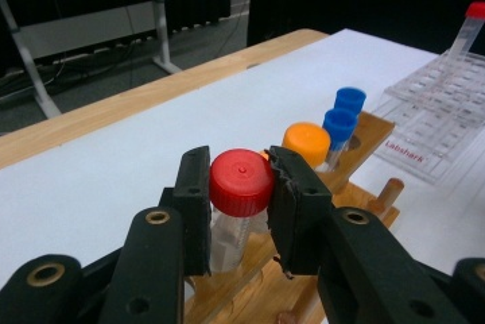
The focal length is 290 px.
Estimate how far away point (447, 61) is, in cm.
32.7
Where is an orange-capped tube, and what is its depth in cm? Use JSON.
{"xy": [305, 138], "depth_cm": 13.3}
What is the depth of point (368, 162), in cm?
30.8
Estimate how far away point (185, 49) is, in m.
2.150
